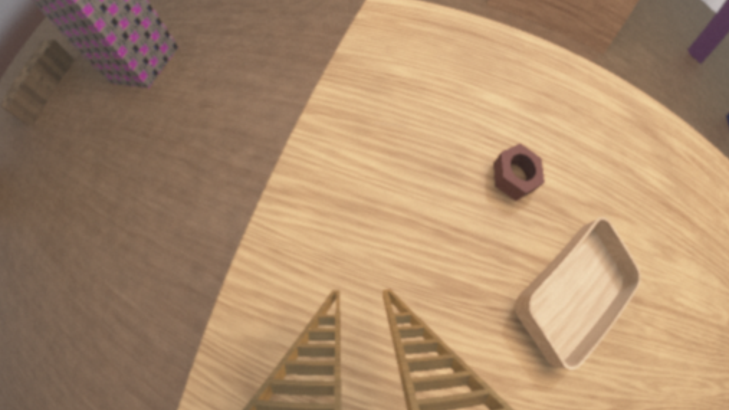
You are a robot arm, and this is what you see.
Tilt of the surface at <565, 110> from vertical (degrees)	90°
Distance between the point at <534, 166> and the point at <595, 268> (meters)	0.089m
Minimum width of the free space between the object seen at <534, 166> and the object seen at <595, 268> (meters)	0.045m
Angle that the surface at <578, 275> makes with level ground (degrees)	0°
